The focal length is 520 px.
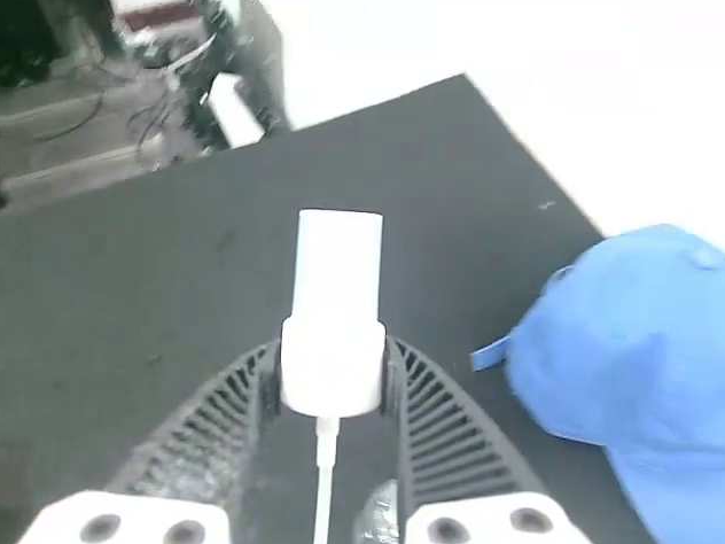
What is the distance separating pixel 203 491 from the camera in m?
0.083

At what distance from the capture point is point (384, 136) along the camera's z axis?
46.6 cm

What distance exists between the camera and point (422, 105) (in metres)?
0.484

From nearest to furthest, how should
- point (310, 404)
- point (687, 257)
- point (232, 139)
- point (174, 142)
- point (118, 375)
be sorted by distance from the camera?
point (310, 404) → point (687, 257) → point (118, 375) → point (232, 139) → point (174, 142)

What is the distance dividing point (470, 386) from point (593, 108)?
0.868ft

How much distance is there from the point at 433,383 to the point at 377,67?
24.96 inches

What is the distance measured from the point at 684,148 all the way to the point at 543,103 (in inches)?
5.29

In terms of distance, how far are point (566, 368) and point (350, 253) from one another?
0.803 feet

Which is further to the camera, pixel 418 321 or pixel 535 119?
pixel 535 119

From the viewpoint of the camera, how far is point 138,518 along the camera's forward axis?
0.075 m

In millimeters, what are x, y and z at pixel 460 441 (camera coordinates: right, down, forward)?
(18, 31, 97)

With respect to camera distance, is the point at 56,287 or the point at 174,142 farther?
the point at 174,142

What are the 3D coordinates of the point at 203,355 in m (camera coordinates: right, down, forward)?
(-0.114, 0.060, 0.373)

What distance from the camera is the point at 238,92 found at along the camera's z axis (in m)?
0.984

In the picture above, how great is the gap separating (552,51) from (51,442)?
49.9cm

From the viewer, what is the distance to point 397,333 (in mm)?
388

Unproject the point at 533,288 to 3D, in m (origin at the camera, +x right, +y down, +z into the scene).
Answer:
(0.135, 0.013, 0.411)

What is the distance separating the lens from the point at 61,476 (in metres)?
0.334

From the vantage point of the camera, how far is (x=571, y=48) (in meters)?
0.446

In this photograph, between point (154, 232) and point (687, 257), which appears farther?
point (154, 232)

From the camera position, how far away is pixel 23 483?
0.331 m

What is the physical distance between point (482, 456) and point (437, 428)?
10 mm

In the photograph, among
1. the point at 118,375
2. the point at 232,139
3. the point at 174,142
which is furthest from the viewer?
the point at 174,142
